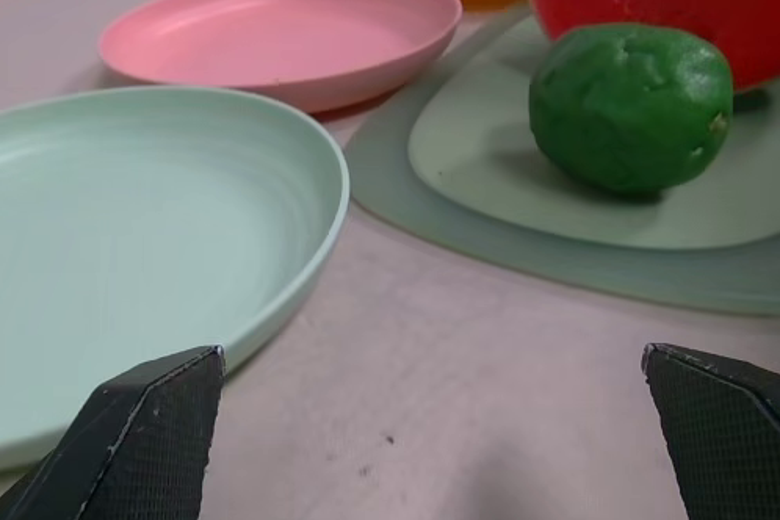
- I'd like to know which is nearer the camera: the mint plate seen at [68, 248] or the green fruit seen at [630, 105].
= green fruit
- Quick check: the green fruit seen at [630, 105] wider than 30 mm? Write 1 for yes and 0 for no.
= 1
